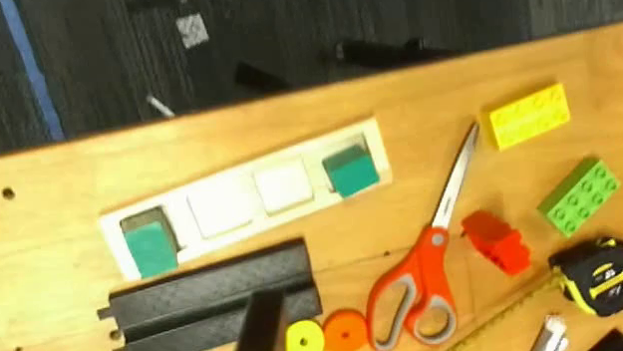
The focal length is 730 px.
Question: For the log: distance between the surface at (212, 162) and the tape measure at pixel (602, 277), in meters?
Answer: 0.330 m

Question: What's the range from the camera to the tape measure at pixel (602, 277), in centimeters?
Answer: 59.1 cm

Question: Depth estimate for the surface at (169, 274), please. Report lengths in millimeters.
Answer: 553 mm

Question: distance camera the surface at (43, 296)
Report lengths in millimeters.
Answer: 543 mm

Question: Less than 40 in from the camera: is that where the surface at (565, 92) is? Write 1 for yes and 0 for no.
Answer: 1

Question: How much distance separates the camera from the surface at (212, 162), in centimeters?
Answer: 54.4 cm

